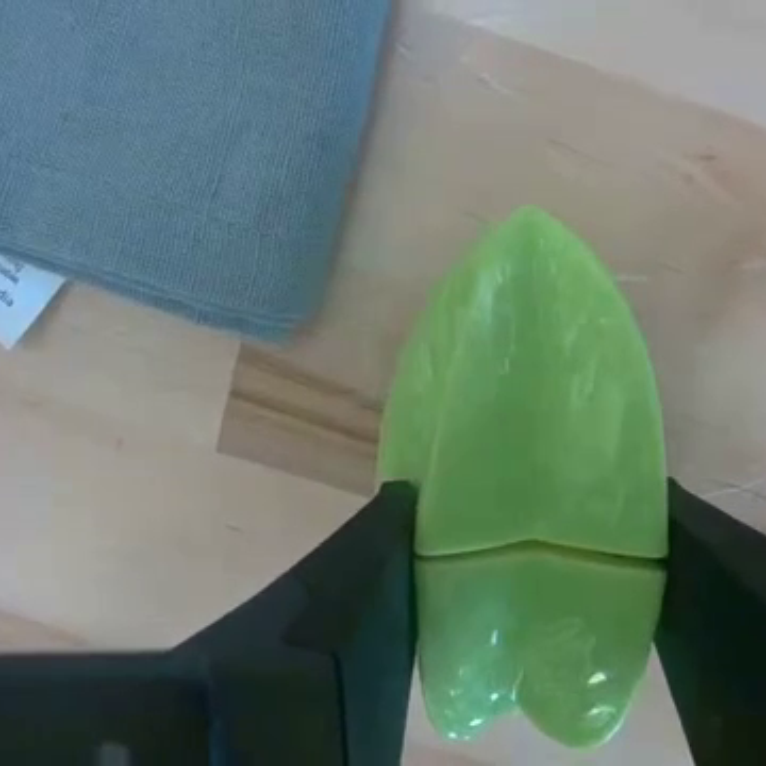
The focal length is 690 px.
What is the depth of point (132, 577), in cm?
14.3
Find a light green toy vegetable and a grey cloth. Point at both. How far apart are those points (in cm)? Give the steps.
Light green toy vegetable: at (524, 418), depth ≈ 9.4 cm
Grey cloth: at (115, 137), depth ≈ 10.4 cm
Difference in the image plane ≈ 7.4 cm
Depth difference = 10.4 − 9.4 = 1.0 cm
Total distance = √(difference in the image plane² + depth difference²) = √(7.4² + 1.0²) = 7.5 cm
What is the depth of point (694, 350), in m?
0.125
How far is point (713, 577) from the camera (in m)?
0.078
